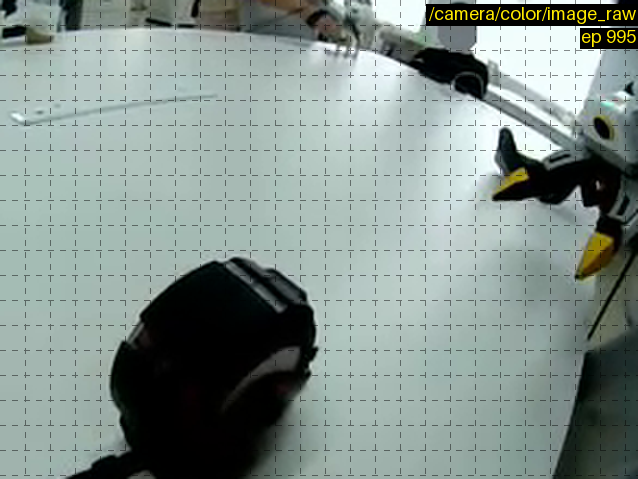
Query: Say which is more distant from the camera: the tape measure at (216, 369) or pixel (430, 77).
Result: pixel (430, 77)
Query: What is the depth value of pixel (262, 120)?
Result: 64.1 cm
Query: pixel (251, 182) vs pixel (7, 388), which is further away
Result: pixel (251, 182)
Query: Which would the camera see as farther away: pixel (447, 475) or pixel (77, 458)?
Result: pixel (447, 475)
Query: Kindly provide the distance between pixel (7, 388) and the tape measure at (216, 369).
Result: 13.0 cm
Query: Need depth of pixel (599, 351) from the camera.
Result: 39.8 cm
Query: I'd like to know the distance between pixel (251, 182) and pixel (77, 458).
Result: 33.3 cm
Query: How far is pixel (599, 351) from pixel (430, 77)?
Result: 177.0 cm
